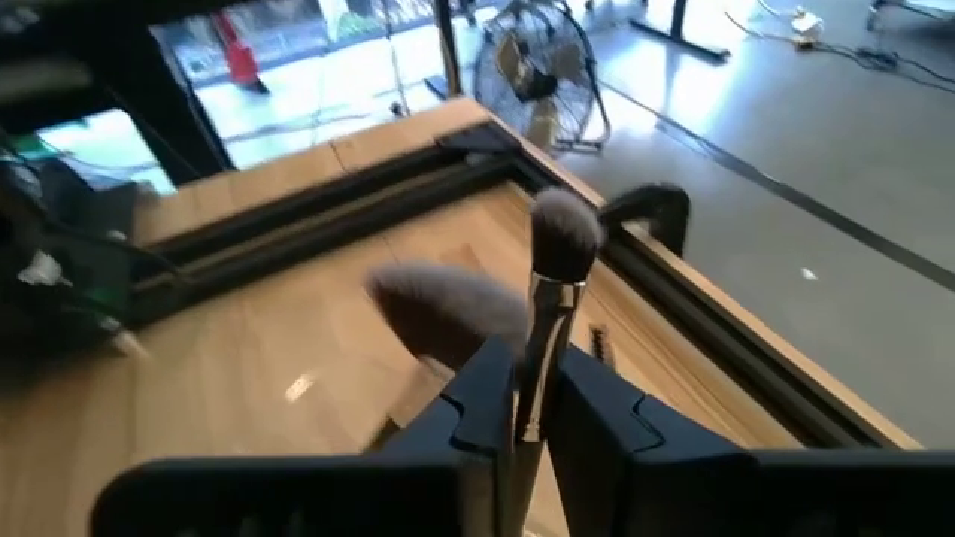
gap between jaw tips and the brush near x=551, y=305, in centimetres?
2.9
